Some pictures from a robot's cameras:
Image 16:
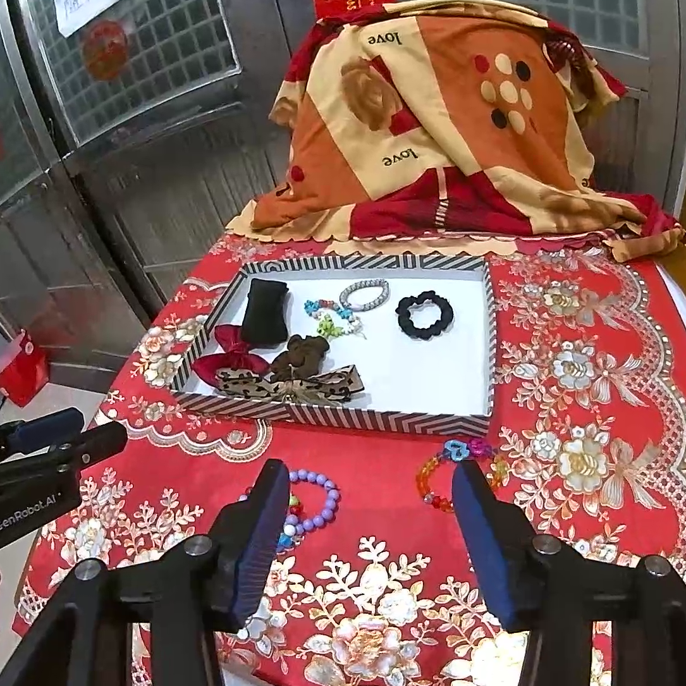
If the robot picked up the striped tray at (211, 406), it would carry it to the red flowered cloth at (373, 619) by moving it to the right in the frame.
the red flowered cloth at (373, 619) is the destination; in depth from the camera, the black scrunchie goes closer
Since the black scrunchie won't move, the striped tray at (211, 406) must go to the right in the image to meet it.
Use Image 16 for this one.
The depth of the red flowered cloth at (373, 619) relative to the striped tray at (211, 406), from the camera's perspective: closer.
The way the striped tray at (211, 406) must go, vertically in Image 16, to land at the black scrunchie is up.
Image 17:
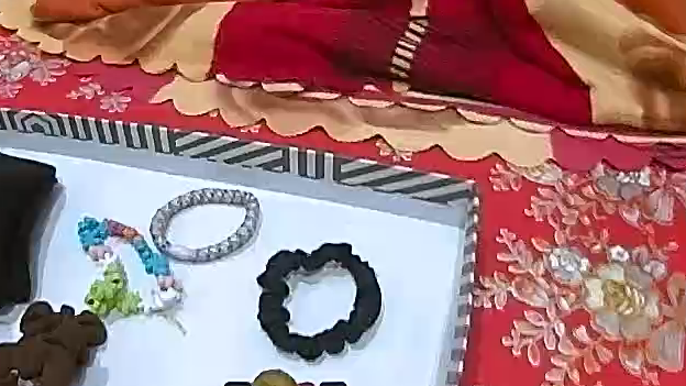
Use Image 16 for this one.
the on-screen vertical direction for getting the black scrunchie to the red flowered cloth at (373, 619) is down
